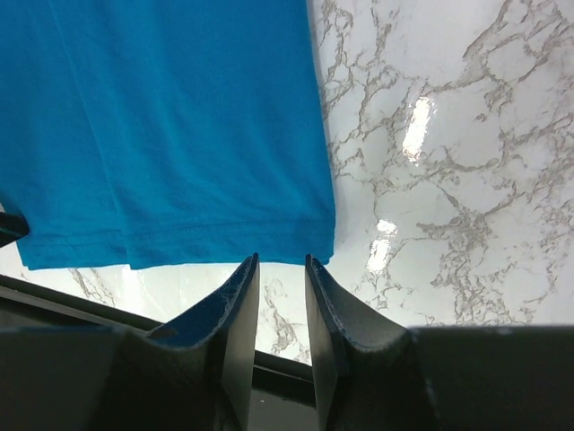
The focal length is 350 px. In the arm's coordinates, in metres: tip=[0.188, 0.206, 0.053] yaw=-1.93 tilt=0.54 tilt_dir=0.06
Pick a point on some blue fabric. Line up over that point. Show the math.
Blue fabric: at (162, 138)
Spot straight below the gripper: (299, 228)
Gap right in the picture ≈ -0.073 m
Gap up in the picture ≈ 0.045 m
Picture right, in the arm's axes = (cos(yaw), sin(yaw)) = (cos(-1.93), sin(-1.93)) = (-0.352, -0.936)
Picture up, in the arm's axes = (-sin(yaw), cos(yaw)) = (0.936, -0.352)
Move = gap right · picture right + gap up · picture up = -0.073 · (-0.352, -0.936) + 0.045 · (0.936, -0.352) = (0.068, 0.052) m
Goal = tip + move = (0.188, 0.206) + (0.068, 0.052) = (0.256, 0.258) m
Distance to move = √(0.068² + 0.052²) = 0.086 m
Already lined up (within 0.02 m)? 0.086 ≥ 0.02, so no
